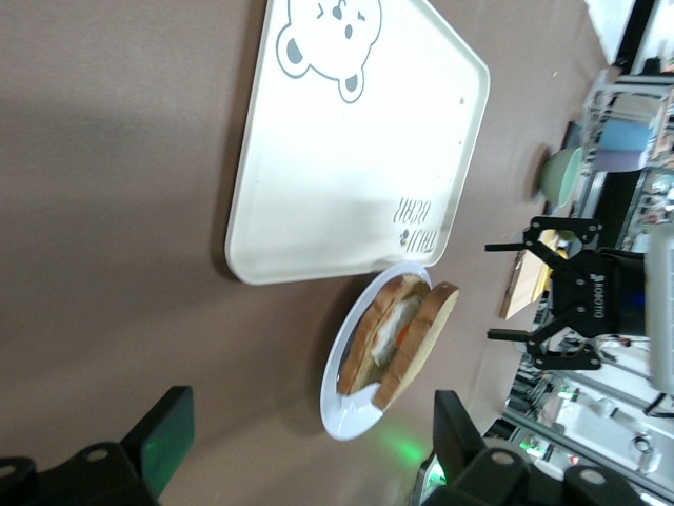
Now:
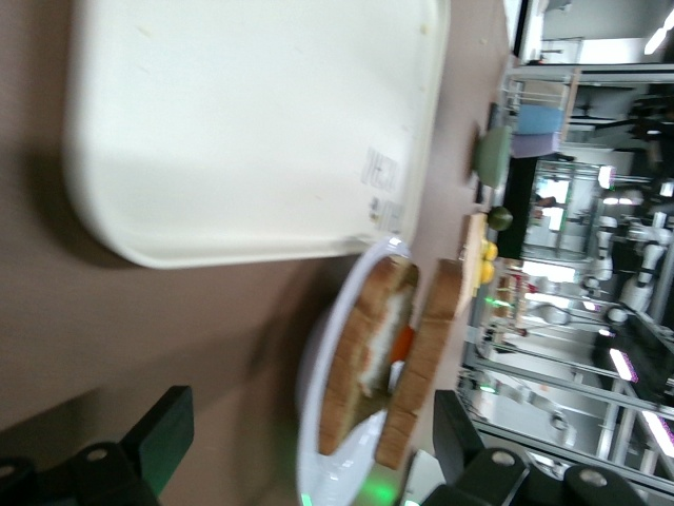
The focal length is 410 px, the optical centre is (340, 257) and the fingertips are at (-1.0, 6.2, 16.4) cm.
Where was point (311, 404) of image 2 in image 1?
[336, 362]
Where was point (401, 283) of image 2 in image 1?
[408, 294]
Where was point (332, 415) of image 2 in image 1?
[350, 372]
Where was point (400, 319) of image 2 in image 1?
[402, 319]
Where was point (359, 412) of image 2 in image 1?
[370, 374]
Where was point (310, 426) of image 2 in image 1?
[334, 375]
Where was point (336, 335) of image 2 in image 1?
[355, 323]
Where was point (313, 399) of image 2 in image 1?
[337, 359]
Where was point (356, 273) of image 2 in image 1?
[373, 286]
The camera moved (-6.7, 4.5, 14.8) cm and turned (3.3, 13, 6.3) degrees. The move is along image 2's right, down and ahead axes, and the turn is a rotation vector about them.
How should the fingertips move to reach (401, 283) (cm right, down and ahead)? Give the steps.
In image 1: (408, 294)
Lens distortion: small
Corrected for the turn = (408, 294) rotated by (-3.3, -13, -6.3) degrees = (320, 315)
Disparity in x = 320 - 401 = -81 px
Pixels from centre = 320 - 340 = -20 px
Depth = (focal length * move right - pixels from centre * move ahead) / disparity = (410 * (-6.7) - (-20) * 14.8) / (-81) = (-2747 - (-296)) / (-81) = -2451 / (-81) = 30.3 cm
Right of the camera = (x - centre x) * depth / focal length = (401 - 340) * 30.3 / 410 = 4.5 cm
Down from the camera = (y - centre y) * depth / focal length = (283 - 257) * 30.3 / 410 = 1.9 cm
Offset = (right, down, depth) - fingertips = (4.5, 1.9, 30.3) - (-1.0, 6.2, 16.4) = (5.5, -4.3, 13.9) cm
Would the fingertips close on that exact spot? no
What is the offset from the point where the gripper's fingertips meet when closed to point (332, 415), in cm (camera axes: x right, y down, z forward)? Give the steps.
In image 1: (350, 372)
Lens distortion: small
Corrected for the turn = (350, 372) rotated by (-3.3, -13, -6.3) degrees = (270, 404)
Disparity in x = 270 - 332 = -62 px
Pixels from centre = 270 - 340 = -70 px
Depth = (focal length * move right - pixels from centre * move ahead) / disparity = (410 * (-6.7) - (-70) * 14.8) / (-62) = (-2747 - (-1036)) / (-62) = -1711 / (-62) = 27.6 cm
Right of the camera = (x - centre x) * depth / focal length = (332 - 340) * 27.6 / 410 = -0.5 cm
Down from the camera = (y - centre y) * depth / focal length = (415 - 257) * 27.6 / 410 = 10.6 cm
Offset = (right, down, depth) - fingertips = (-0.5, 10.6, 27.6) - (-1.0, 6.2, 16.4) = (0.5, 4.4, 11.2) cm
Would the fingertips close on that exact spot? no
